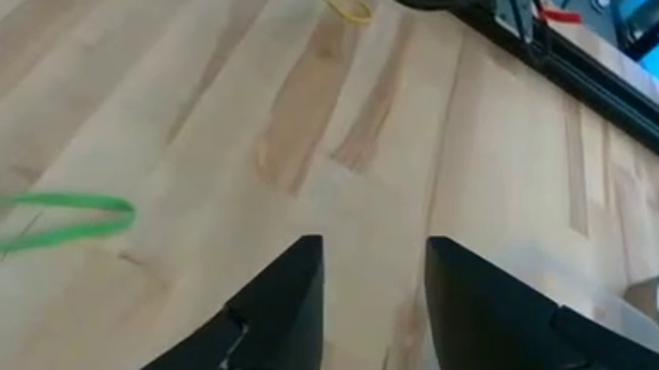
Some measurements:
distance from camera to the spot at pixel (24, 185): 29.2 centimetres.
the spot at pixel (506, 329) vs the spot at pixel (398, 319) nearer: The spot at pixel (506, 329).
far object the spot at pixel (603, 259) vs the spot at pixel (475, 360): The spot at pixel (603, 259).
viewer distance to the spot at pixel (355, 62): 47.7 centimetres.
